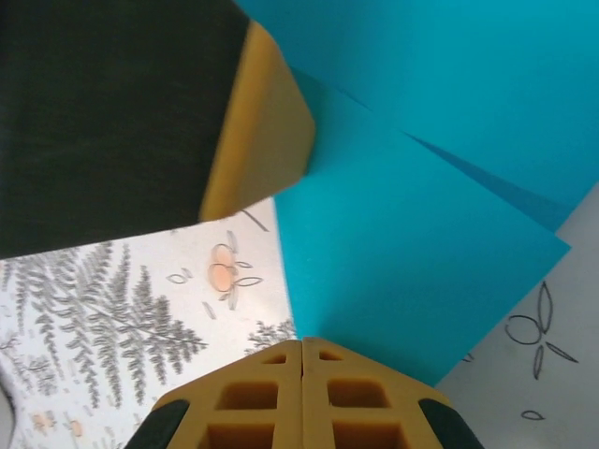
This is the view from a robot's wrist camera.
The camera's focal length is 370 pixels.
<question>Out of point x=150, y=105 and point x=484, y=339, which one is the farther away? Return JSON.</question>
<answer>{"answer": "point x=484, y=339"}</answer>
<question>Out of point x=466, y=362 and point x=238, y=21, which one is the farther away? Return JSON.</question>
<answer>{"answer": "point x=466, y=362"}</answer>
<question>I want to know how far point x=528, y=293 is from the camera. Answer in cm. Return JSON.</question>
<answer>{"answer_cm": 7.8}</answer>
